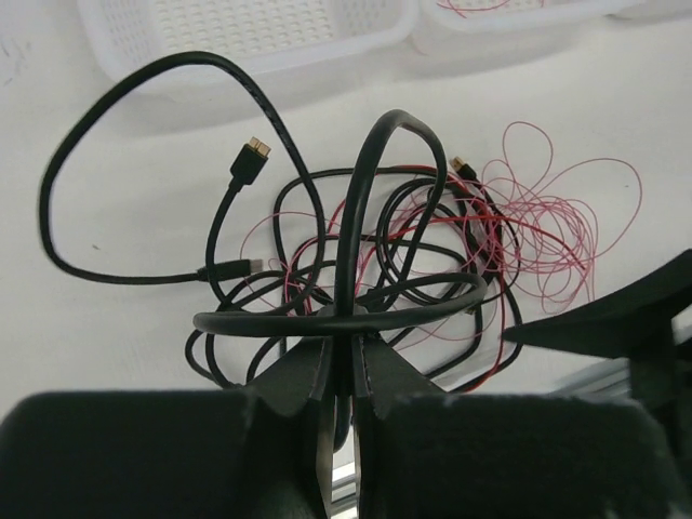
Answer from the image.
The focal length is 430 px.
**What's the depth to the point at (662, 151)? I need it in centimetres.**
50.5 centimetres

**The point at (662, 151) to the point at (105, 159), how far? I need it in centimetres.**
63.7 centimetres

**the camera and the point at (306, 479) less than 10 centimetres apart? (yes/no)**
yes

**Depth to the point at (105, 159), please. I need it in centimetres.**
41.1 centimetres

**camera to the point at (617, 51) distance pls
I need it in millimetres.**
509 millimetres

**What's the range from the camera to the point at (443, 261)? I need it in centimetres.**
44.8 centimetres

